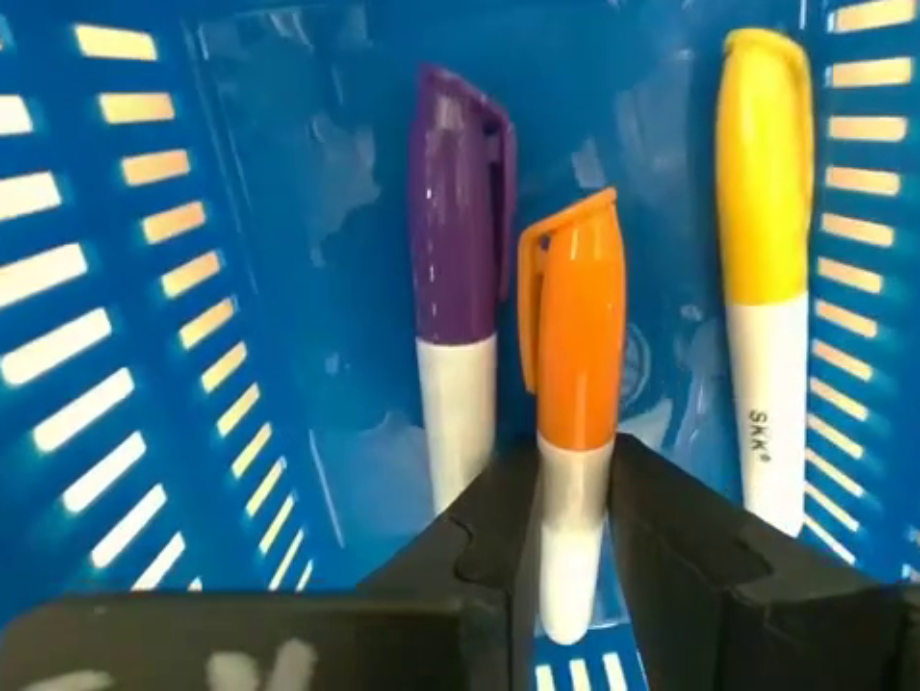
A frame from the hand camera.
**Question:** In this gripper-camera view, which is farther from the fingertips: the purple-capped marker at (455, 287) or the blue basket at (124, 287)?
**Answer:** the blue basket

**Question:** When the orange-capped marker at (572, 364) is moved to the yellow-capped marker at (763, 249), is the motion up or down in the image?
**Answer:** up

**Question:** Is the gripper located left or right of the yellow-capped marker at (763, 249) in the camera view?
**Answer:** left

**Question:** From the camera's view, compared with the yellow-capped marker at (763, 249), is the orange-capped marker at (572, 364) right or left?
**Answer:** left

